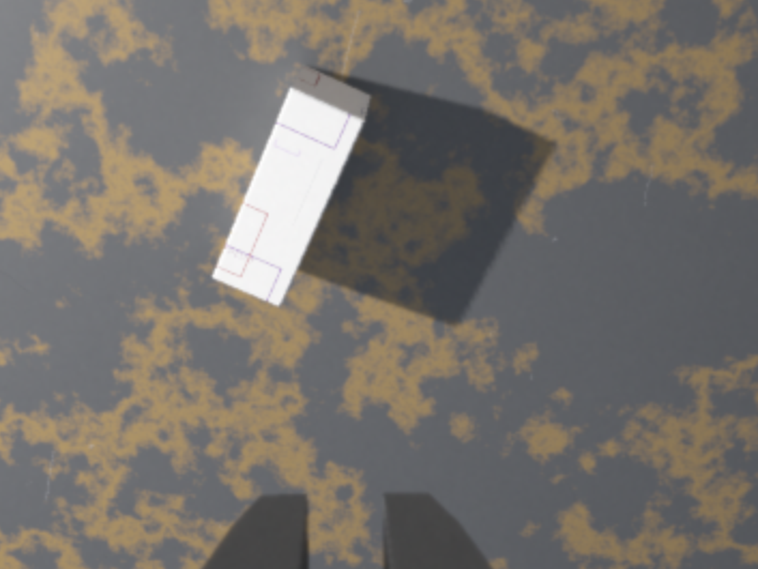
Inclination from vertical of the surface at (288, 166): 90°
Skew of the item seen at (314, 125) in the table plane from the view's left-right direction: 66°
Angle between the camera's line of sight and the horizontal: 67°
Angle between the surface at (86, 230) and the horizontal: 0°
